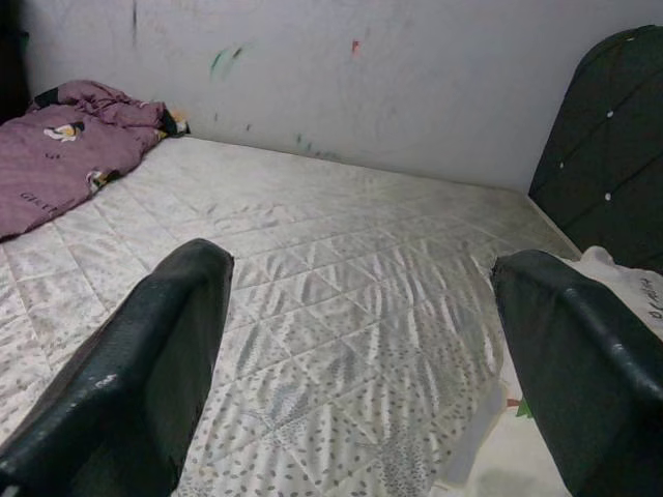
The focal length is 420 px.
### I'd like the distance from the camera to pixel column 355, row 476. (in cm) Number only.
51.0

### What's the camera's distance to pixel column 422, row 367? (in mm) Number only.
695

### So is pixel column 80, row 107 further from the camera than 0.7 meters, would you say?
Yep

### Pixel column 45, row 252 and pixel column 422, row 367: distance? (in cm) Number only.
74.8

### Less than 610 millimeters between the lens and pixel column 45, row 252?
Nope

